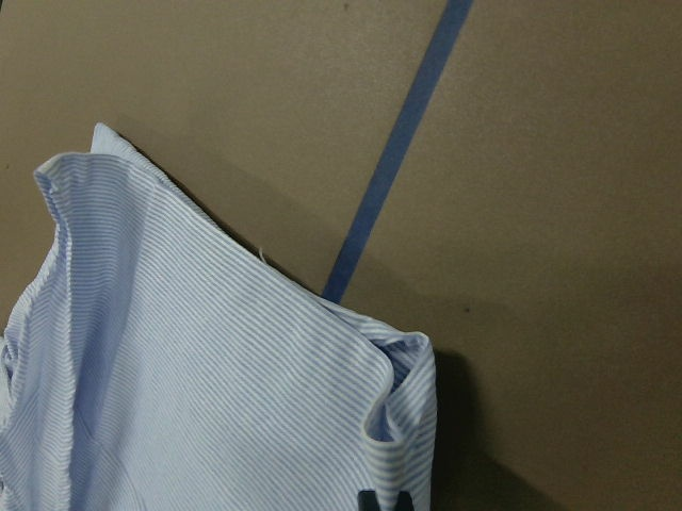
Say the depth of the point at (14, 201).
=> About 15.1 inches
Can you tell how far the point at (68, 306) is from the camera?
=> About 11.6 inches
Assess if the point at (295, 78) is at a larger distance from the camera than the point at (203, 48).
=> No
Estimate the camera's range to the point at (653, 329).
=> About 5.9 inches
